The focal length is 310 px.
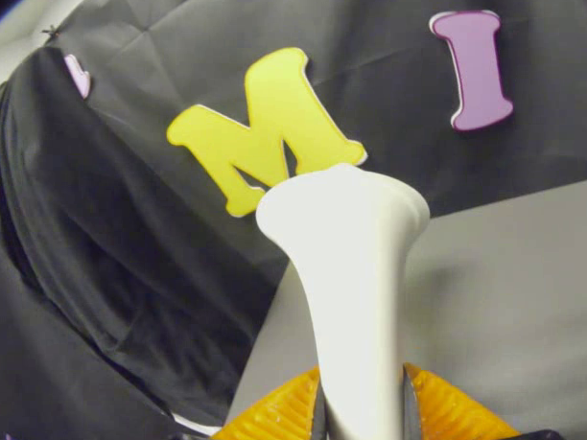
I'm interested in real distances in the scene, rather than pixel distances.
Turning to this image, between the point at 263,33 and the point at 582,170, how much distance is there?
743 millimetres

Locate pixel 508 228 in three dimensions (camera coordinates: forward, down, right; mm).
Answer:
(274, 5, 223)

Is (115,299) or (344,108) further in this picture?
(344,108)

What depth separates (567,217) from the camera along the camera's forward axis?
23.8 cm

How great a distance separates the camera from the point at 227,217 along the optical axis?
70.9 cm

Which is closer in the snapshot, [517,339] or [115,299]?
[517,339]

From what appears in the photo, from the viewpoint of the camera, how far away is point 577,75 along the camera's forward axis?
1.169ft

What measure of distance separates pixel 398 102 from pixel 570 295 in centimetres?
47.3

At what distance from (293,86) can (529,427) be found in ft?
1.94

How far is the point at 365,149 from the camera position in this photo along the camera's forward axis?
579mm

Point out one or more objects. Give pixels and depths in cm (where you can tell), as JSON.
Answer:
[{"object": "cream-white garment steamer", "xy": [351, 296]}, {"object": "black garment", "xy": [61, 258]}, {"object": "black cloth wall", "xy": [572, 66], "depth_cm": 35.4}]

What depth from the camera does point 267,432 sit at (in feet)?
0.25

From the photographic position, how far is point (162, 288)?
276 millimetres

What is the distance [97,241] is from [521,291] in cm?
37.1

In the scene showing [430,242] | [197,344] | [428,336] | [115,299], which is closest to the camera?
[428,336]

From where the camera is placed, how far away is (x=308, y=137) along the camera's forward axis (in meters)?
0.56

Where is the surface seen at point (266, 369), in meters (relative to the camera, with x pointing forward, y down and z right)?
(0.288, 0.172, -0.036)

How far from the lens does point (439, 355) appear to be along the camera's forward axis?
0.20m
